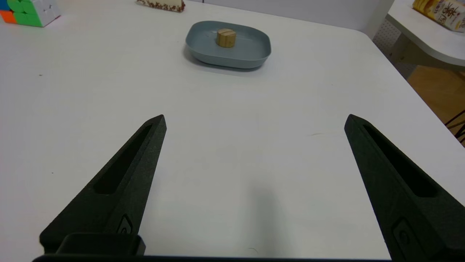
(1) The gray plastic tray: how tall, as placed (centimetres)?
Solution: Its top is 2 centimeters up.
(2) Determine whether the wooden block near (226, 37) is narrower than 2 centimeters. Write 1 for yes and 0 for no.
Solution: 0
